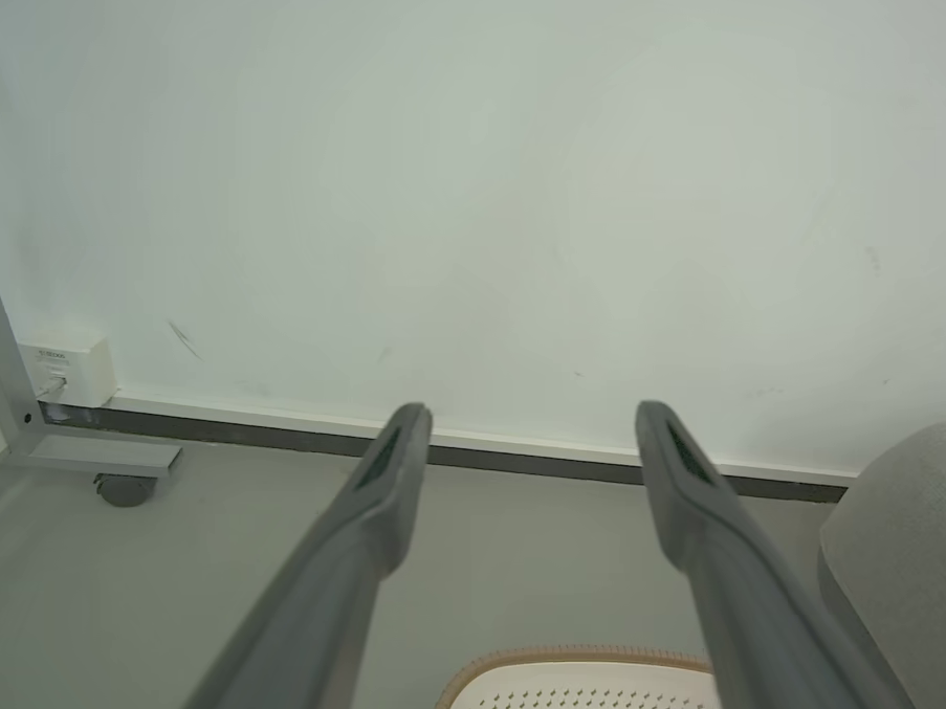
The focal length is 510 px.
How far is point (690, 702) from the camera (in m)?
0.46
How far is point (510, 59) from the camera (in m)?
0.54
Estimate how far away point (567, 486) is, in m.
0.83
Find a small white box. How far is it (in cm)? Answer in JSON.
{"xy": [65, 356], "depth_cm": 63.2}
